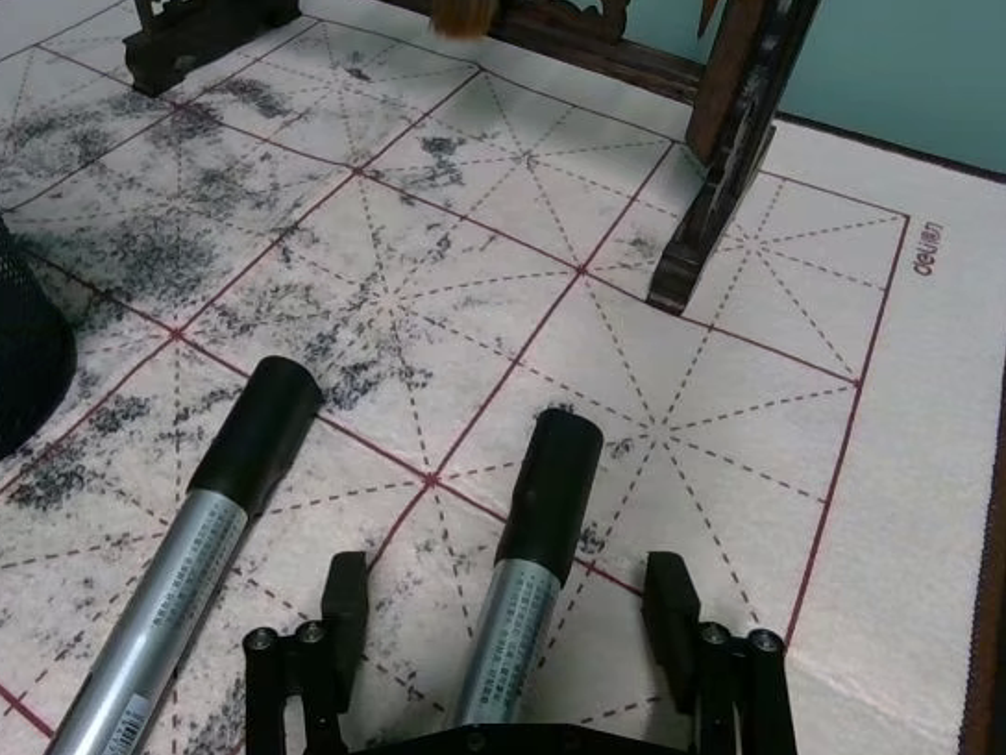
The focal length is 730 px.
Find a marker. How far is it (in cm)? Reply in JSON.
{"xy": [97, 742], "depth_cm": 15.2}
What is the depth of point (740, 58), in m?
0.225
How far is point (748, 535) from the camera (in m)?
0.200
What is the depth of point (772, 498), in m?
0.208
